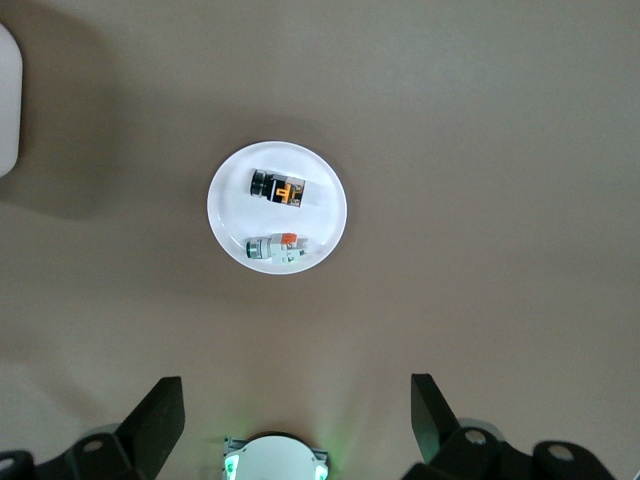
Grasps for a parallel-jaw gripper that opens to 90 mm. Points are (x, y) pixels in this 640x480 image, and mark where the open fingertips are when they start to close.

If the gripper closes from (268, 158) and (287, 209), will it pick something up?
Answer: Yes

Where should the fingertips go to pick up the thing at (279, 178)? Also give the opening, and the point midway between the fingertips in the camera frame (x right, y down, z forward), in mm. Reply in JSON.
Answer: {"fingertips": [[278, 156], [278, 212]], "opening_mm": 75, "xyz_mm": [-57, -73, 509]}

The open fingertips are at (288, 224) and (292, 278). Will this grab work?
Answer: Yes

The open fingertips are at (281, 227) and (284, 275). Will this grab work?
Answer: Yes

